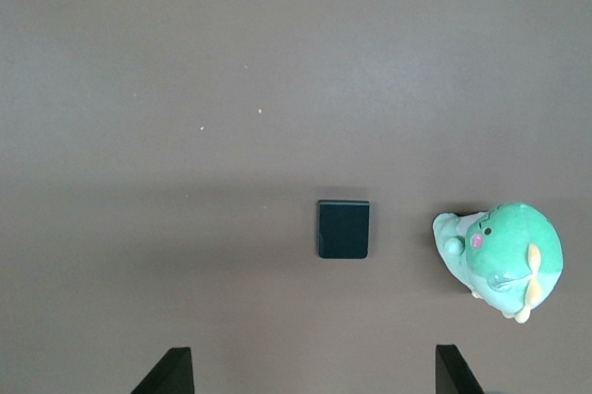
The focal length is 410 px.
The physical width of the black phone comes out to 7.3 centimetres.
Measured in 3D, the distance from the black phone at pixel [344, 229] to the green plush dinosaur at pixel [506, 257] is 23.2 centimetres.
Between the green plush dinosaur and the black phone, the one more in the foreground is the green plush dinosaur.
